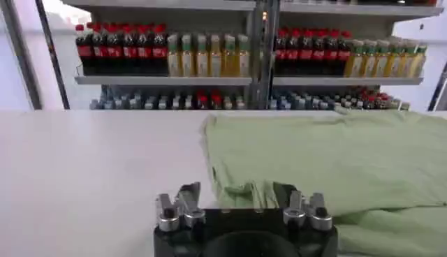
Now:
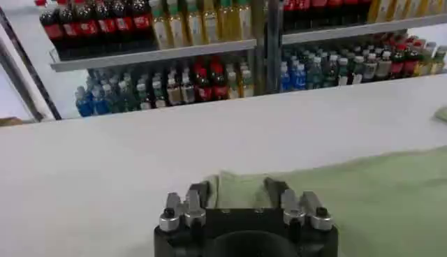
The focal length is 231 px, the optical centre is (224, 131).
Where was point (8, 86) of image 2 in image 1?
[24, 93]
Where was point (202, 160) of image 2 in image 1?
[202, 139]
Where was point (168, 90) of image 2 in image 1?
hidden
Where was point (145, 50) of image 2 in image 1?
[158, 75]
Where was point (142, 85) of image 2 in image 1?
[150, 104]
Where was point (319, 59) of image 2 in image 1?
[304, 101]
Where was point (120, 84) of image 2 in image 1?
[130, 101]
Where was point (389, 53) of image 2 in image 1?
[362, 103]
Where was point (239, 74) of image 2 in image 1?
[234, 105]
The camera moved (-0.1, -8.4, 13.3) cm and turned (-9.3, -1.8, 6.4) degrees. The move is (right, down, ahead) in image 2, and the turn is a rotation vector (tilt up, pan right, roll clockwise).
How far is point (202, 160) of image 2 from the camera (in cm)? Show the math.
In image 1: (202, 139)
Lens distortion: small
Without the rotation = (202, 139) rotated by (9.3, 1.8, -6.4) degrees = (208, 103)
Disparity in y = 103 - 160 = -57 px
Pixels from centre = 103 - 131 = -28 px
Depth = (focal length * move down - pixels from centre * move ahead) / disparity = (231 * (-8.4) - (-28) * 13.3) / (-57) = (-1940.4 - (-372.4)) / (-57) = -1568 / (-57) = 27.5 cm
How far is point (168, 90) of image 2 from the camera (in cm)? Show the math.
In image 1: hidden, so can't triangulate
Depth: about 109.0 cm
